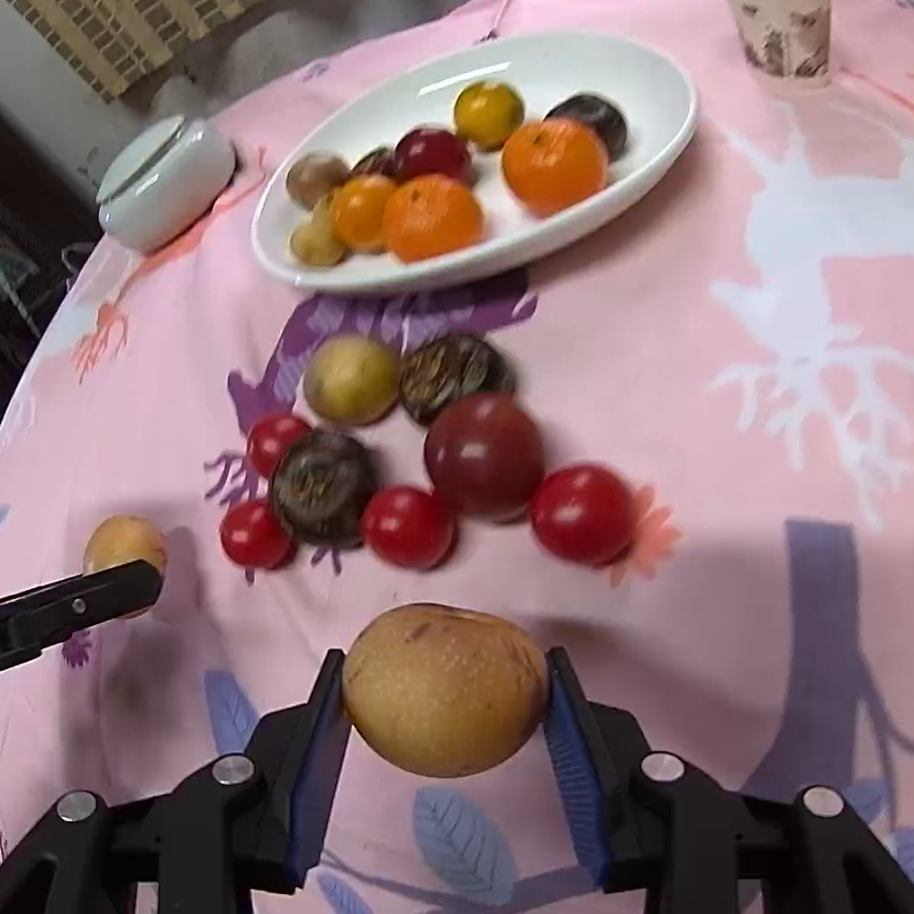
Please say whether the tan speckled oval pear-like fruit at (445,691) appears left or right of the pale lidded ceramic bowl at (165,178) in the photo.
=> right
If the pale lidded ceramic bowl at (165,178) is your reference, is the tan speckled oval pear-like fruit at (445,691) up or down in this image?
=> down
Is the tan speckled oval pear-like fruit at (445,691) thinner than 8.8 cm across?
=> yes
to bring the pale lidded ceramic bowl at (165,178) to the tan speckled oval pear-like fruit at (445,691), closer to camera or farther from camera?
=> closer
